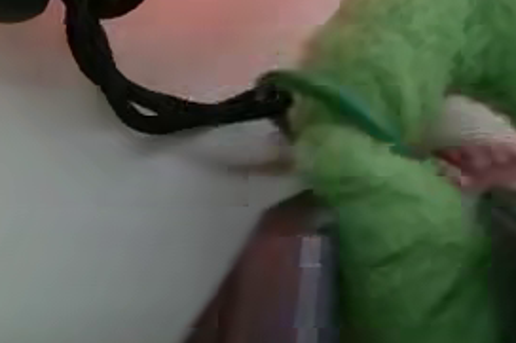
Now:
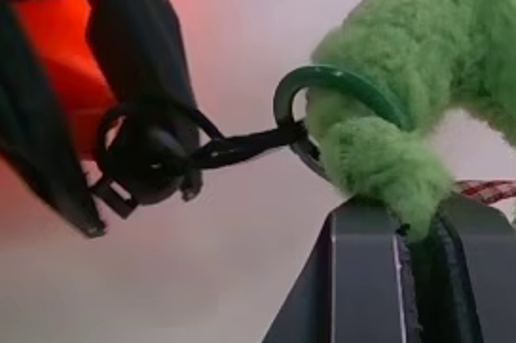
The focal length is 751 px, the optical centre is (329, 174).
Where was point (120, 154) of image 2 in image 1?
moved
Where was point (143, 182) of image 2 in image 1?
moved
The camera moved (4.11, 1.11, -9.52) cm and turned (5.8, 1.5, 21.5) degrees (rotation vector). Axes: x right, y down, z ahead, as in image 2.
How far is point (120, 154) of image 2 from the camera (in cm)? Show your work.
Same point in image 1: it moved, so can't triangulate
Estimated depth: about 15.3 cm
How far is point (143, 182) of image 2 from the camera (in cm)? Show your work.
Same point in image 1: it moved, so can't triangulate
Estimated depth: about 15.4 cm
